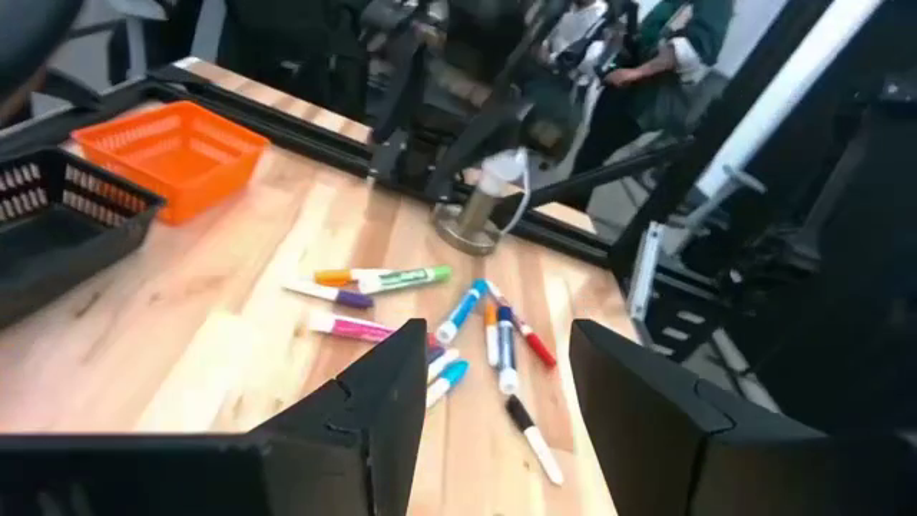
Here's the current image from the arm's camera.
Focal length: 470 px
Q: Is the fingertip distance to the orange marker at <338, 277> shorter than 0.6 m?
A: yes
